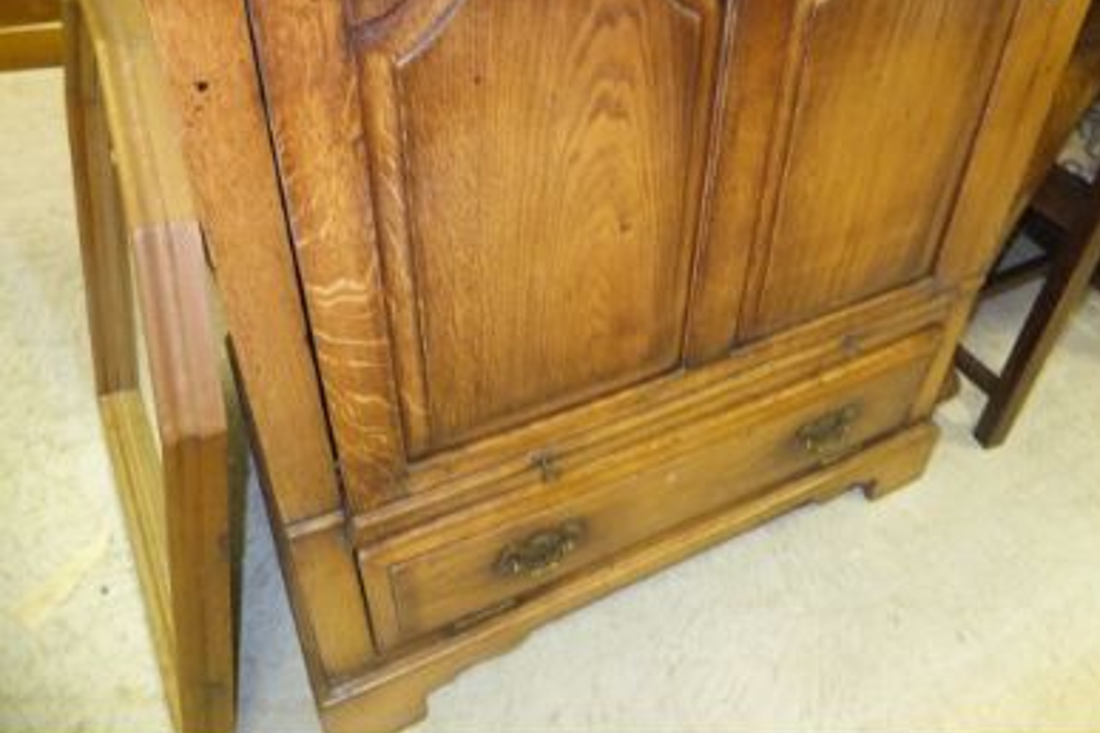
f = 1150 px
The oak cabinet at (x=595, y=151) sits 91.8 cm from the camera.
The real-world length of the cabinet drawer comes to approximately 63.2 cm.
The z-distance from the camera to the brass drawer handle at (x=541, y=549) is 116.8 cm.
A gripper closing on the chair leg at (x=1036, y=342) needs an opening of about 4.5 cm.
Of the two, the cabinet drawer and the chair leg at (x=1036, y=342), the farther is the chair leg.
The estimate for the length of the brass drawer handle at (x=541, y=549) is 10.0 cm.
